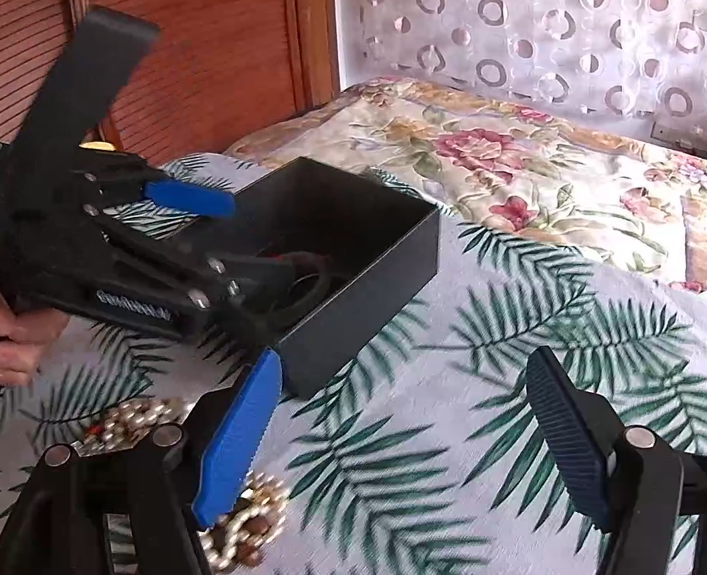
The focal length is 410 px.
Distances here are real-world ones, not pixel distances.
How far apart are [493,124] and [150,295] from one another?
3.955ft

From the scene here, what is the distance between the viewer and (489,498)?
6.59 inches

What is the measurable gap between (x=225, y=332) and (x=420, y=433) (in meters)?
0.137

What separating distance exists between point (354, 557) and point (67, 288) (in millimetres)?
158

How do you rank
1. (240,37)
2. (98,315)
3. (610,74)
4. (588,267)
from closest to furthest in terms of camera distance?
(98,315), (588,267), (240,37), (610,74)

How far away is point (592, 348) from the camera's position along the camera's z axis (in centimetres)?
21.6

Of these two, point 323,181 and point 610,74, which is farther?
point 610,74

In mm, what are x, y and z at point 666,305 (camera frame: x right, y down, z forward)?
(215, 18, 226)

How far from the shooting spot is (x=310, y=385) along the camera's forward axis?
0.214 metres

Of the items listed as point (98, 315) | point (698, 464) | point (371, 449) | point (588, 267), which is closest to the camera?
point (698, 464)

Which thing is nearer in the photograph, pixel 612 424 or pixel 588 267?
pixel 612 424

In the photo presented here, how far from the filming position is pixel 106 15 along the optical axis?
0.092 m

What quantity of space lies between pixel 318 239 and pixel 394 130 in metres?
0.911

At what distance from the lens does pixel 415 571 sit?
148 mm

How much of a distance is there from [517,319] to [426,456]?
0.106 metres

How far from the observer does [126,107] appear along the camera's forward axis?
81.8 cm

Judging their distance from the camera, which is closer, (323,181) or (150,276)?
(150,276)

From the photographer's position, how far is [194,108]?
996 millimetres

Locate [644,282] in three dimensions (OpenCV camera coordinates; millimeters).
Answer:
(208, 1, 244)

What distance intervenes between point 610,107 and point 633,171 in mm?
937

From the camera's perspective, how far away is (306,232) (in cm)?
32.0

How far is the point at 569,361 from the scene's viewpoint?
0.699 feet

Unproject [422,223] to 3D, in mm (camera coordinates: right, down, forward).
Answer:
(39, -36, 227)
